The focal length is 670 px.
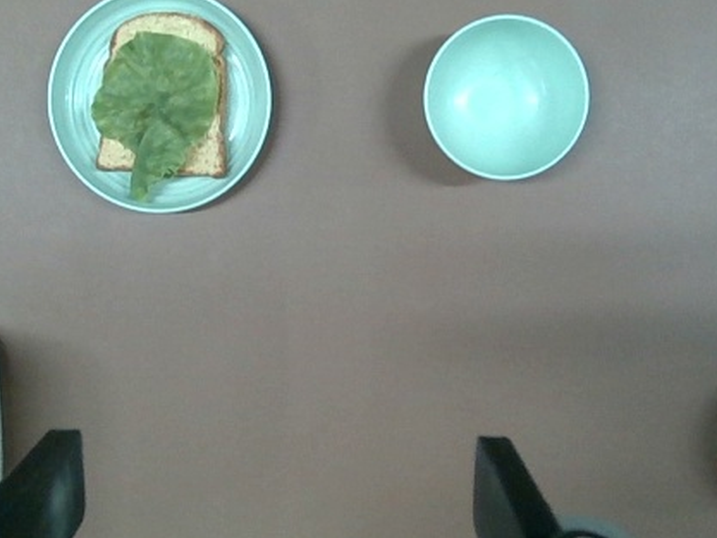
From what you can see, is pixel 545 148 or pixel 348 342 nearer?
pixel 545 148

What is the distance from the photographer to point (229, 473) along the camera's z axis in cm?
63.5

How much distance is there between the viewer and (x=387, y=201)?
23.94 inches

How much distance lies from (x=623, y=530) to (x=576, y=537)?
1.993 feet

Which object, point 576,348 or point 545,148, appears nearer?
point 545,148

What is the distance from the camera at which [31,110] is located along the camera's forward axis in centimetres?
59.1

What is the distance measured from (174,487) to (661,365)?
0.47 m

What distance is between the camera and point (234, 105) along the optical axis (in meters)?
0.58

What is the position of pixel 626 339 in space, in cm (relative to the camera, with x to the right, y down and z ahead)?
(24.4, 6.3, 62.7)

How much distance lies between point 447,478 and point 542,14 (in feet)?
1.42

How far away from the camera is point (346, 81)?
59.4 cm

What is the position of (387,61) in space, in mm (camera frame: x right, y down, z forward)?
(26, -188, 593)

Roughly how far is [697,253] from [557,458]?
0.23 m

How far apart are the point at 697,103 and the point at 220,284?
18.16 inches

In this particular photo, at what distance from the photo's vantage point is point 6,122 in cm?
59.2

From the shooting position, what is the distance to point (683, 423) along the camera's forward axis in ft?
2.09

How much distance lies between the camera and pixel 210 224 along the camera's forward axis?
1.993ft

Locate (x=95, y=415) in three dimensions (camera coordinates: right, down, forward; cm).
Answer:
(-24.9, 13.8, 62.7)

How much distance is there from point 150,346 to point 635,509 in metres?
0.47

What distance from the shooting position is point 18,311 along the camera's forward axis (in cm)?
61.4

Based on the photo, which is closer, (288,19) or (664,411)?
(288,19)
